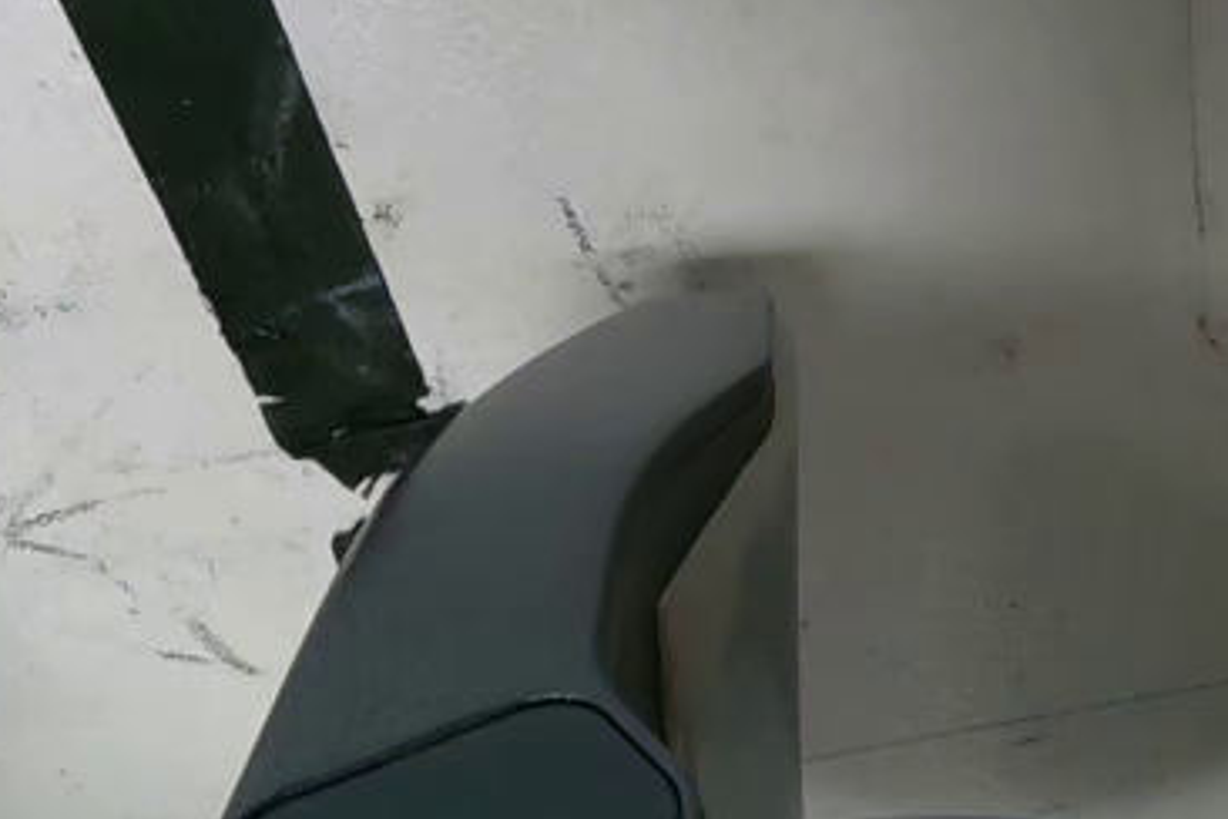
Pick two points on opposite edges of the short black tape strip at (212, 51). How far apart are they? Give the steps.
Real size ~ 2.0 cm
Endpoints: (106, 96), (279, 23)
Size in pixels = sqrt((279 - 106)**2 + (96 - 23)**2) = 188 px
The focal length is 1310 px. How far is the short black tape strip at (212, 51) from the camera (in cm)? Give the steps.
Distance from the camera = focal length * real size / size in pixels = 1310 * 2.0 / 188 = 13.9 cm
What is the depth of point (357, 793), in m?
0.07
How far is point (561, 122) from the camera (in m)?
0.14
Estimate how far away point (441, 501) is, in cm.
9.1
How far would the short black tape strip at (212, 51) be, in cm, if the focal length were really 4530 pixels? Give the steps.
Distance from the camera = focal length * real size / size in pixels = 4530 * 2.0 / 188 = 48.2 cm
